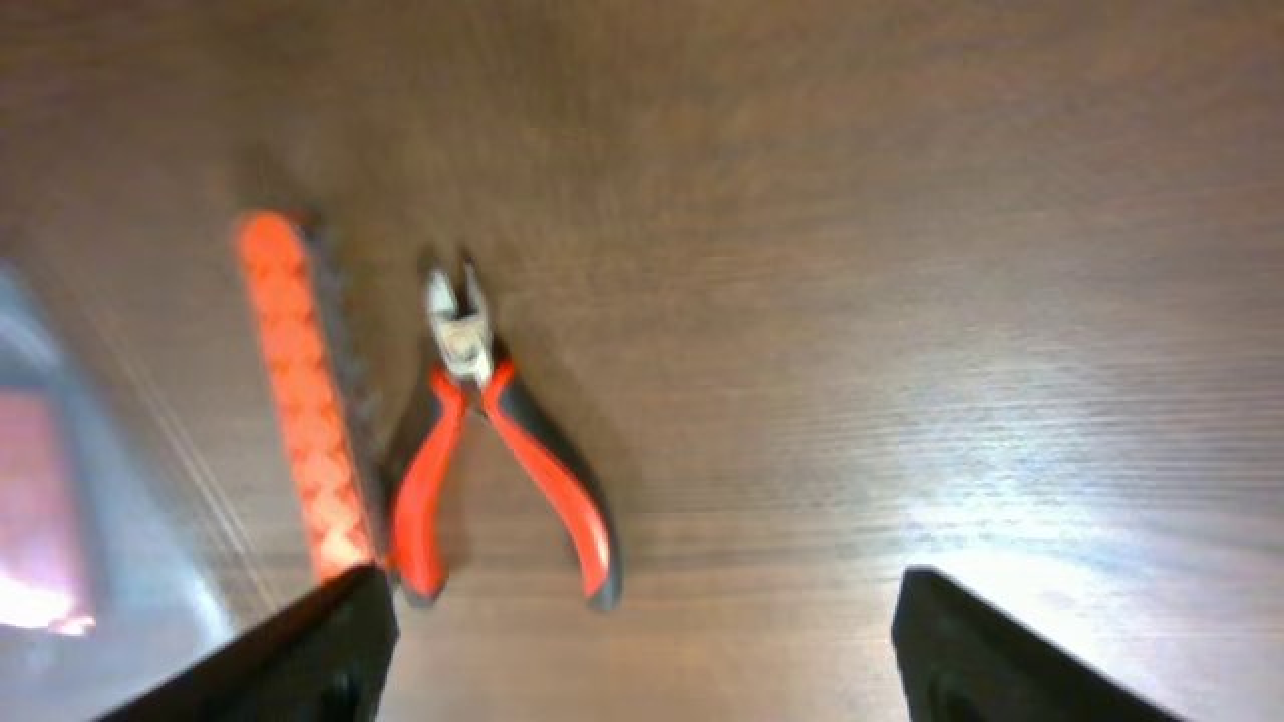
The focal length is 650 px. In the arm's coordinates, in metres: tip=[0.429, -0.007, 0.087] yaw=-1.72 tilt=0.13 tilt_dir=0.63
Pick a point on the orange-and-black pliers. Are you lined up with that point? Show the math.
Orange-and-black pliers: at (474, 368)
Spot straight below the gripper: (668, 373)
Gap right in the picture ≈ -0.052 m
Gap up in the picture ≈ 0.003 m
Picture right, in the arm's axes = (cos(yaw), sin(yaw)) = (cos(-1.72), sin(-1.72)) = (-0.149, -0.989)
Picture up, in the arm's axes = (-sin(yaw), cos(yaw)) = (0.989, -0.149)
Move = gap right · picture right + gap up · picture up = -0.052 · (-0.149, -0.989) + 0.003 · (0.989, -0.149) = (0.011, 0.051) m
New position = tip + move = (0.429, -0.007) + (0.011, 0.051) = (0.440, 0.044) m
Distance to move = √(0.011² + 0.051²) = 0.052 m
Lined up (within 0.02 m)? 0.052 ≥ 0.02, so no
